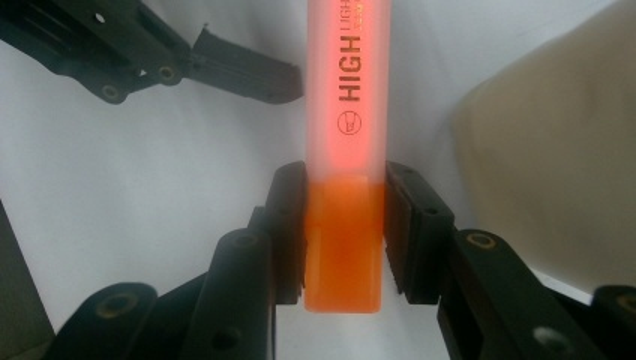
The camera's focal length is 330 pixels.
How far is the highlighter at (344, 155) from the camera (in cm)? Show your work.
Real size ≈ 2.1 cm
Edge pixels: (306, 155), (384, 157)
Size in the image = √((384 − 306)² + (157 − 155)²) = 78 px
Depth = focal length × real size ÷ size in the image = 330 × 2.1 ÷ 78 = 8.9 cm
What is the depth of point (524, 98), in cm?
8.9
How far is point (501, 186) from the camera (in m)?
0.115
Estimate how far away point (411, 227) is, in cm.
7.7
